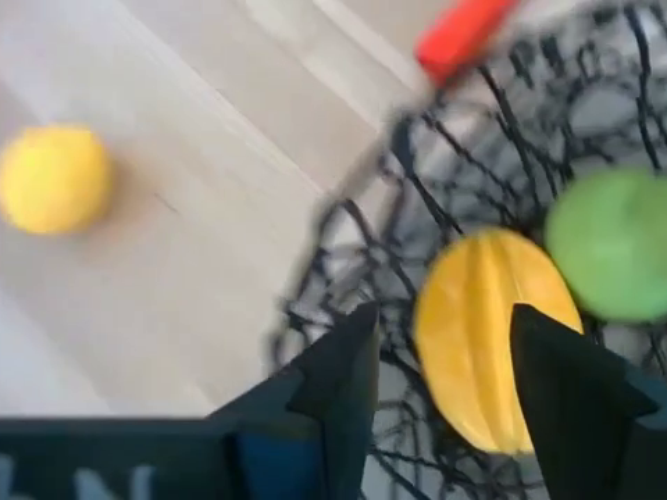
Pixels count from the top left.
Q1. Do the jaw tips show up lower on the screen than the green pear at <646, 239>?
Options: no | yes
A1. yes

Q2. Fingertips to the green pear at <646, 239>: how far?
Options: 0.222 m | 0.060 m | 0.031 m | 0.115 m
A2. 0.115 m

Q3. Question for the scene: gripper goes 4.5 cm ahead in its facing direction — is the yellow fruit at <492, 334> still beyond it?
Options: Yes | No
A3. Yes

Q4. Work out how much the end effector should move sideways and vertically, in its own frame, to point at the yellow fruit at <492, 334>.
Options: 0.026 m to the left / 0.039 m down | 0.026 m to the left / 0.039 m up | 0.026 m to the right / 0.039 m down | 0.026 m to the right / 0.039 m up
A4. 0.026 m to the right / 0.039 m down

